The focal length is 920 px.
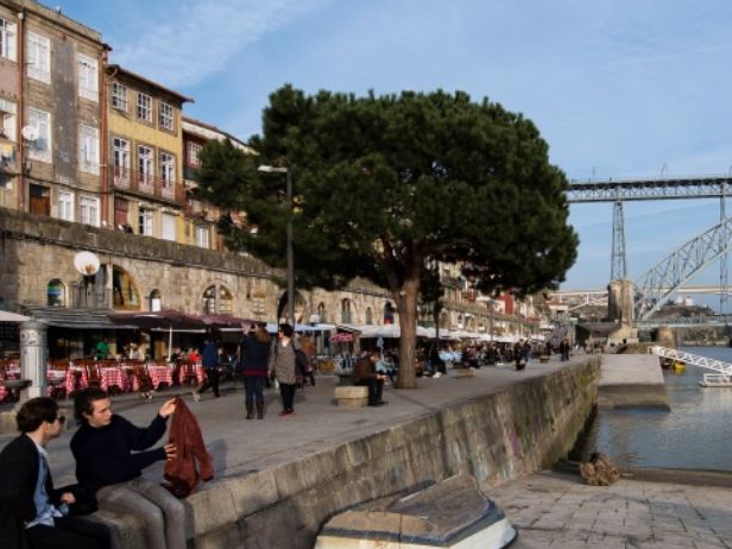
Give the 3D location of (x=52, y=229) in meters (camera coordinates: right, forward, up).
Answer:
(-8.13, 26.23, 1.18)

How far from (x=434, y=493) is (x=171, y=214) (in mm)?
32843

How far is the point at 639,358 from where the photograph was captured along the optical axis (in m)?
45.1

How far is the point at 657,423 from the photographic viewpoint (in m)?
33.2

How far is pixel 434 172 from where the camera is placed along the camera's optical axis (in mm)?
20085

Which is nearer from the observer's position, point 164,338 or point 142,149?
point 164,338

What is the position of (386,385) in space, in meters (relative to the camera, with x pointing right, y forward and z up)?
(0.60, 25.05, -2.98)

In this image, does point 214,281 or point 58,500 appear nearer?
point 58,500

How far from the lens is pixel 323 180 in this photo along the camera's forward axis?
19.1m

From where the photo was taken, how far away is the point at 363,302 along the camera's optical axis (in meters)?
44.6

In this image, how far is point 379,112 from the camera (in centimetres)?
1986

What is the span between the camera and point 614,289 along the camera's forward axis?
70.4 m

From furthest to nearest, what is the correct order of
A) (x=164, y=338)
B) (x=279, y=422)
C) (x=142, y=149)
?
(x=142, y=149) → (x=164, y=338) → (x=279, y=422)

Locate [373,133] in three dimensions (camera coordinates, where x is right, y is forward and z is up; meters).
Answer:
(0.21, 20.15, 3.03)

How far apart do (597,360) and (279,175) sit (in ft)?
105

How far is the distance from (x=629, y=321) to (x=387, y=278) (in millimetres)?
51372

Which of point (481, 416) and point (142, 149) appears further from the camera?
point (142, 149)

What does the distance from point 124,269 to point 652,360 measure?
2715 cm

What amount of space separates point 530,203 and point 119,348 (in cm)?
1446

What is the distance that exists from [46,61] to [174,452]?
2984cm

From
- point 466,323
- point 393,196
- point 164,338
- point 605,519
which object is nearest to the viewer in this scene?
point 605,519

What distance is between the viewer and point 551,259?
71.1 ft

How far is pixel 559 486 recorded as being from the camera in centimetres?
1497
